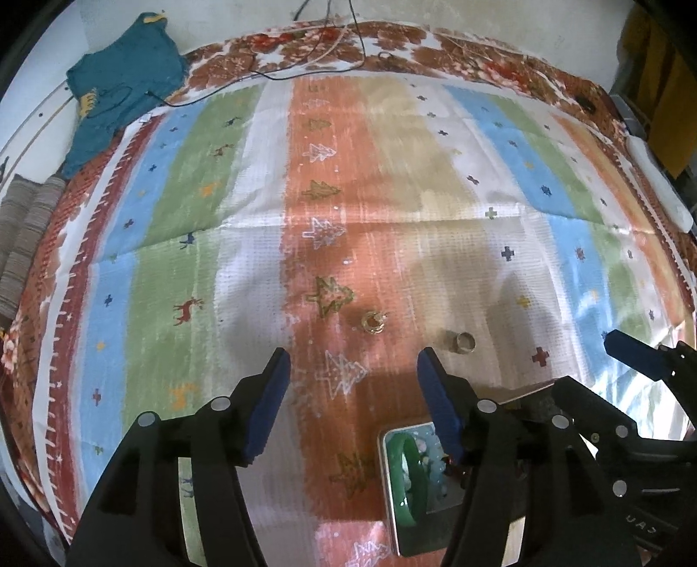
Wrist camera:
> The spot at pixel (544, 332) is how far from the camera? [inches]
~8.6 in
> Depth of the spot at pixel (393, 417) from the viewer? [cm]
~19.6 cm
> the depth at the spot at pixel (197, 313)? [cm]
~21.7 cm
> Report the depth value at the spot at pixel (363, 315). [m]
~0.228 m
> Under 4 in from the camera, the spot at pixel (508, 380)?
nope
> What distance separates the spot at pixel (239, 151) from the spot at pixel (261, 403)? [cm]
~34.9 cm
